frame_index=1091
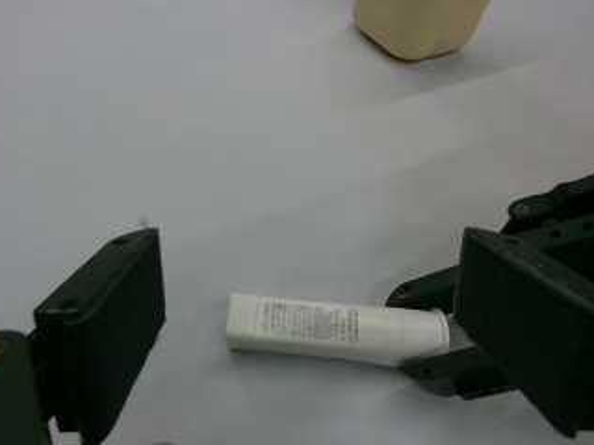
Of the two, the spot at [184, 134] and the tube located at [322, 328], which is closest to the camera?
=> the tube located at [322, 328]
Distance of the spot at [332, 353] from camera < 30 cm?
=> yes
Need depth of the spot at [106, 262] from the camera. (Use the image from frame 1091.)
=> 7.9 cm
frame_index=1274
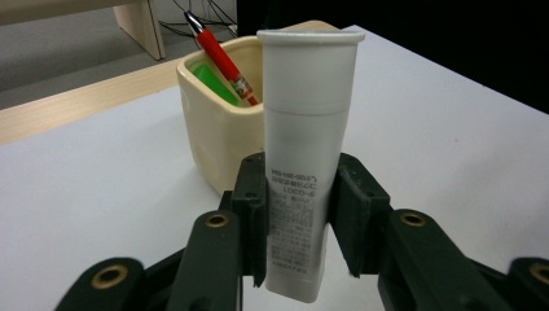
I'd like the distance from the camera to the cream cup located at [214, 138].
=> 19.3 cm
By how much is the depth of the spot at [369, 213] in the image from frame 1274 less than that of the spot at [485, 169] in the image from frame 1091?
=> 19.1 cm
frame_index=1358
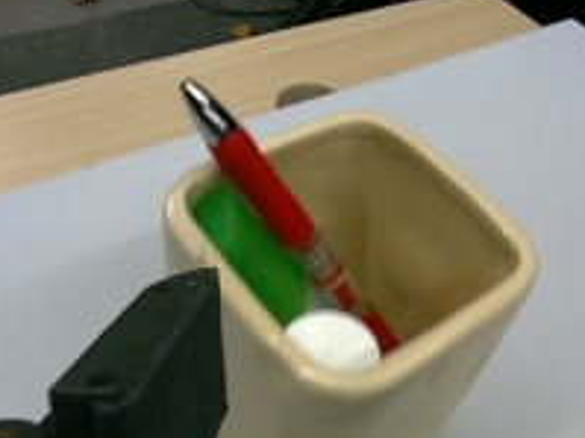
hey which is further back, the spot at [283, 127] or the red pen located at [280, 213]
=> the spot at [283, 127]
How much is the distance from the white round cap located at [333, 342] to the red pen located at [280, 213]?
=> 4.0 cm
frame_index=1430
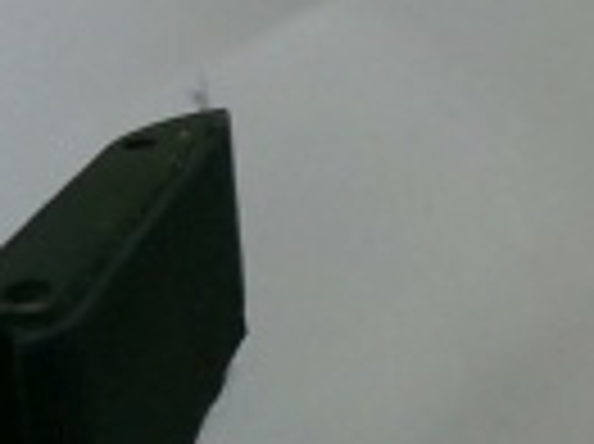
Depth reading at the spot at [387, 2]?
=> 25.8 cm
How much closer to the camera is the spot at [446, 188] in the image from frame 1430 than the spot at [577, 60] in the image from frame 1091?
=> 14.9 cm
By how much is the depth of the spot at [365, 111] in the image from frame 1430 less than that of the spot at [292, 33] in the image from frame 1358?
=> 25.5 cm
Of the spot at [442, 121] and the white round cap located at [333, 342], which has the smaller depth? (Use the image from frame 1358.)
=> the white round cap located at [333, 342]
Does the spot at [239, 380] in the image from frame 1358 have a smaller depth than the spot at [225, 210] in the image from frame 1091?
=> yes
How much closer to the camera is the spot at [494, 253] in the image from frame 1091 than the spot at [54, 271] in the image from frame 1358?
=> 20.9 cm
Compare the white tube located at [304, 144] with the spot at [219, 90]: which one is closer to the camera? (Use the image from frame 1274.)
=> the white tube located at [304, 144]
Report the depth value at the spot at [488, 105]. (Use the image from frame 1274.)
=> 39.0 cm
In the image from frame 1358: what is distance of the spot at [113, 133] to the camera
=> 38.9 cm
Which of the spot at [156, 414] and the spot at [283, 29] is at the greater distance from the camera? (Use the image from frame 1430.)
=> the spot at [283, 29]
